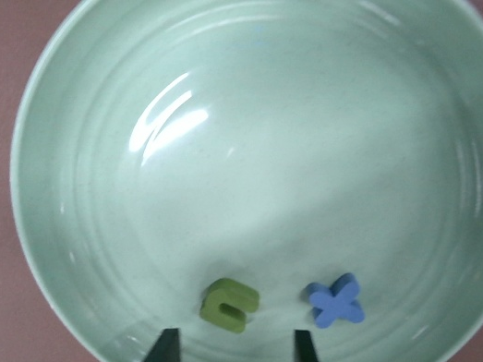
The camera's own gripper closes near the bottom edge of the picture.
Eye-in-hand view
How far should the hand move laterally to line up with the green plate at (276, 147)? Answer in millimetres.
Around 18mm right.
